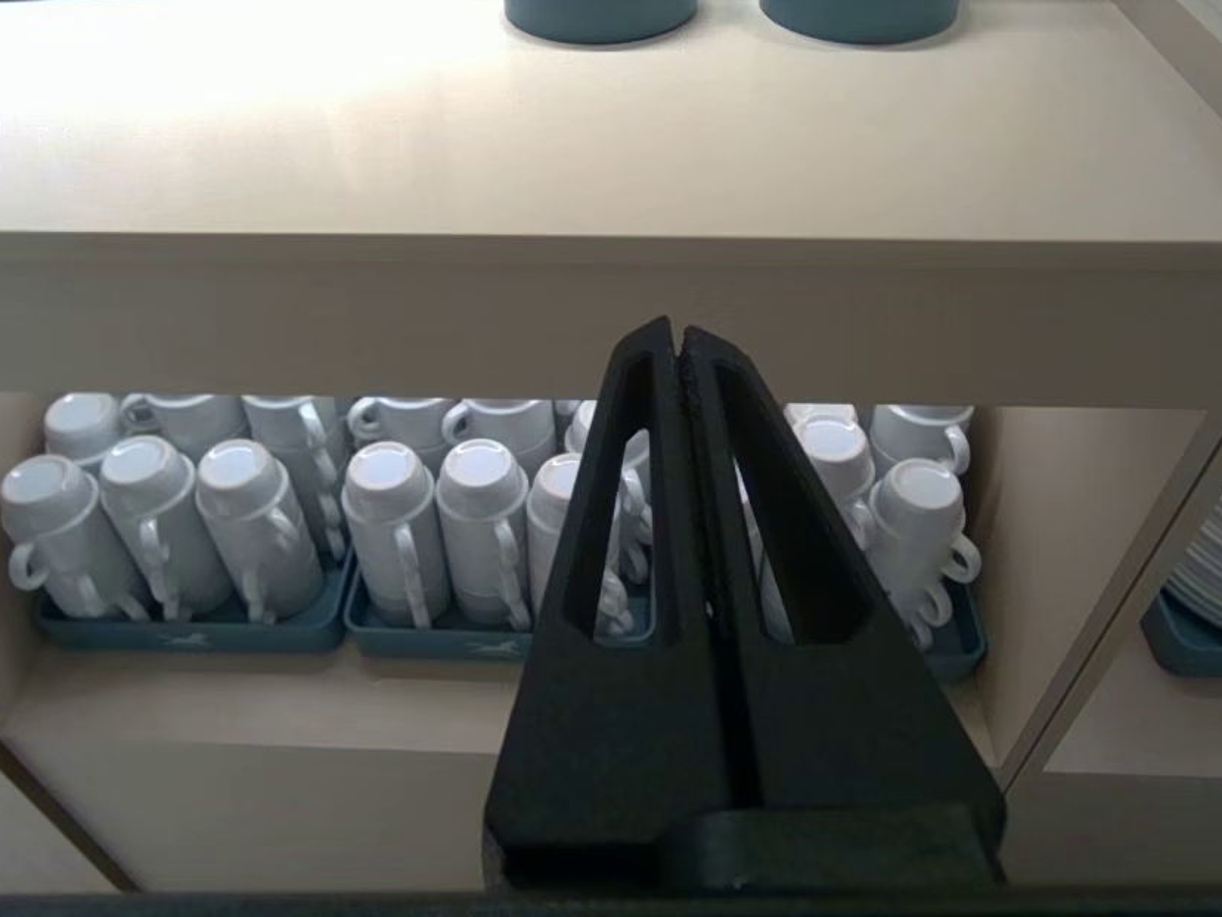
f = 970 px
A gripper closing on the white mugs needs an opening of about 7cm.
